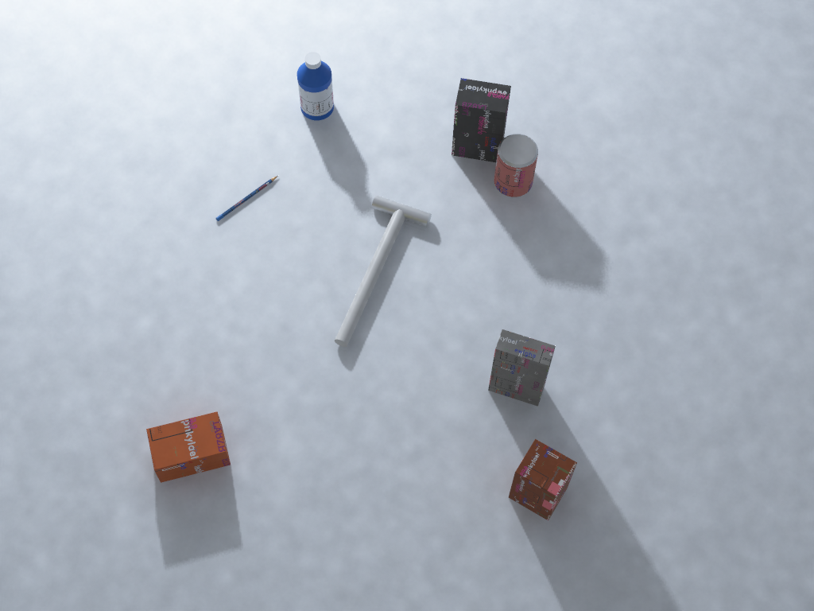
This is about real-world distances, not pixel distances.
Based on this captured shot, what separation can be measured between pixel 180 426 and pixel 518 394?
0.58 metres

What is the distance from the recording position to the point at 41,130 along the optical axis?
2.41m

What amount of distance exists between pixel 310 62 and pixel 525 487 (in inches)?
34.93

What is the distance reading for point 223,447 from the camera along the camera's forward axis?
2.05m

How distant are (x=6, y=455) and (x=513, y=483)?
33.88 inches

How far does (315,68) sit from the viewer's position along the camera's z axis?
2312 mm

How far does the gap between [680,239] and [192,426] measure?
0.96 meters

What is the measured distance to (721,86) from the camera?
2474mm

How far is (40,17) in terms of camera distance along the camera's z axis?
8.324 ft

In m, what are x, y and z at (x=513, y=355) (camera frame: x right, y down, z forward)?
(0.173, 0.081, 2.015)

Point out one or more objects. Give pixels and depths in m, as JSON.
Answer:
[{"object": "can", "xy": [515, 165], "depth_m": 2.255}]

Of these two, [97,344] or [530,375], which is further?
[97,344]

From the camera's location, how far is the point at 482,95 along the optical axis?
2259mm

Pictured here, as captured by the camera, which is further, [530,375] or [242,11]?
[242,11]

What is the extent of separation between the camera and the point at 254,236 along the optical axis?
2307mm

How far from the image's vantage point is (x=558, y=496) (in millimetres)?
1979

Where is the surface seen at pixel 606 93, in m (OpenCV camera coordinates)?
(0.398, -0.422, 2.464)
